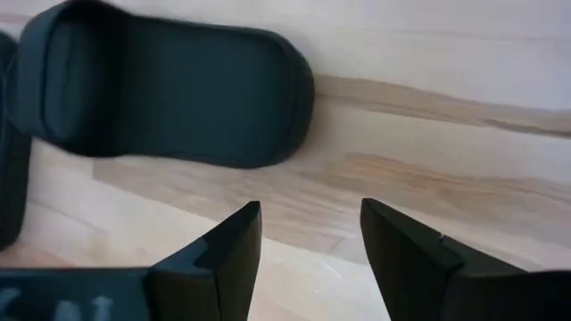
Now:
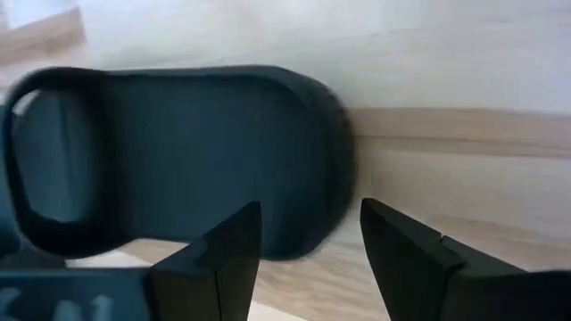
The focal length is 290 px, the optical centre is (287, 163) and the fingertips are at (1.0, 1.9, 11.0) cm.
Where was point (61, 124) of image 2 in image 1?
[67, 52]
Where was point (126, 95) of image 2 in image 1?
[144, 38]
